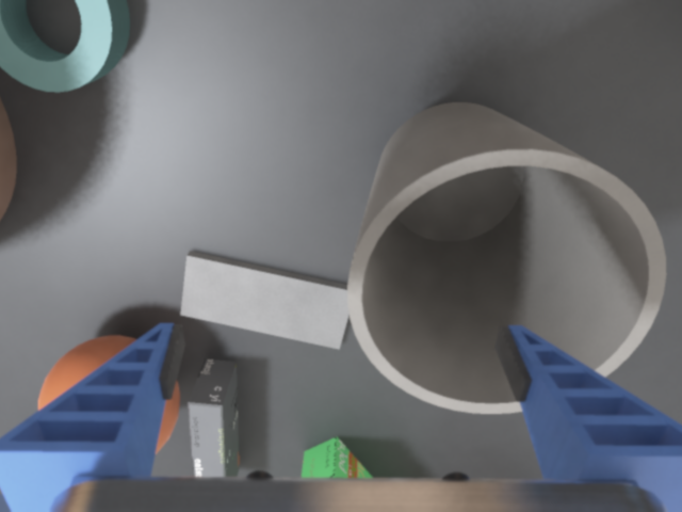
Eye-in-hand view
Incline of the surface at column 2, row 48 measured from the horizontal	0°
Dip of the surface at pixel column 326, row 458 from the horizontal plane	90°
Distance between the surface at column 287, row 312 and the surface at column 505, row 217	11.1 cm
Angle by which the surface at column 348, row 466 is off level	90°
